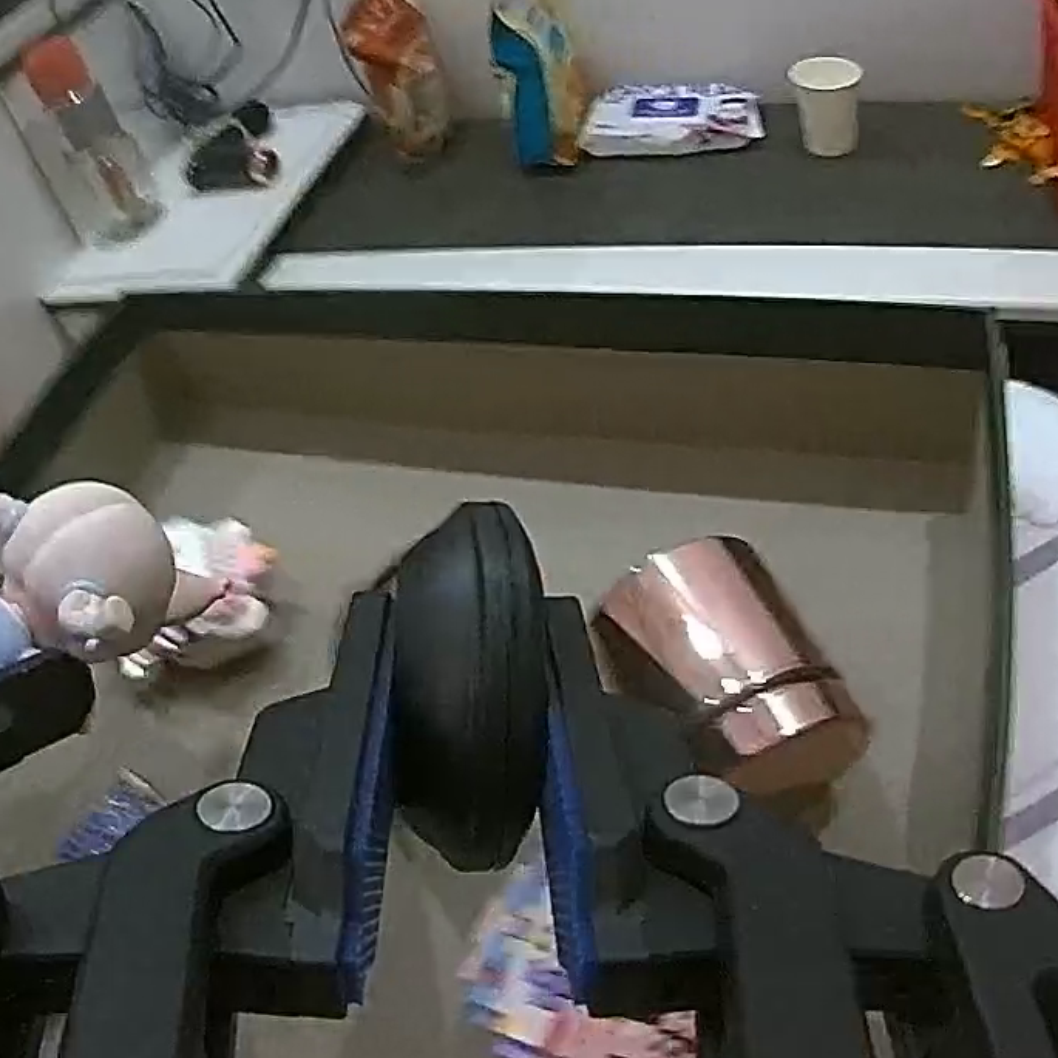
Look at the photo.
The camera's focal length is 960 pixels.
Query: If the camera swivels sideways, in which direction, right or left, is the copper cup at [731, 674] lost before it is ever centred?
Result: Left.
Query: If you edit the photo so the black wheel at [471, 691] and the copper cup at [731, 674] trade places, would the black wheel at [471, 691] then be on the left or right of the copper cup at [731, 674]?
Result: Right.
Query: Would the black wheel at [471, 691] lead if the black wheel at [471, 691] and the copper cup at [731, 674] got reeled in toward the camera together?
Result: Yes.
